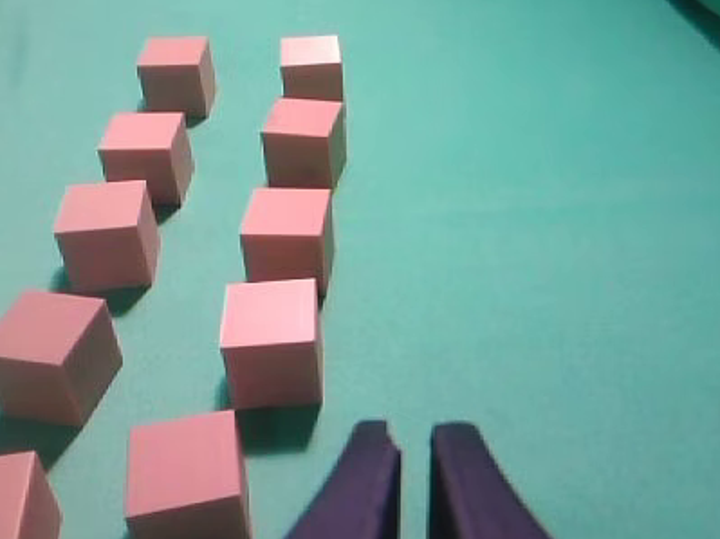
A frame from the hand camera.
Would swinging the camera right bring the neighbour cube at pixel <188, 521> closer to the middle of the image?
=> No
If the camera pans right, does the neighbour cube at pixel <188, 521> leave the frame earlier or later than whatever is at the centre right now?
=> Earlier
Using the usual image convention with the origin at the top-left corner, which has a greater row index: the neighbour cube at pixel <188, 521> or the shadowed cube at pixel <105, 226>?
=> The neighbour cube
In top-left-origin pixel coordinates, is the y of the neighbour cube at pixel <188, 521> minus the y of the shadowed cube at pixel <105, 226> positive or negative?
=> Positive
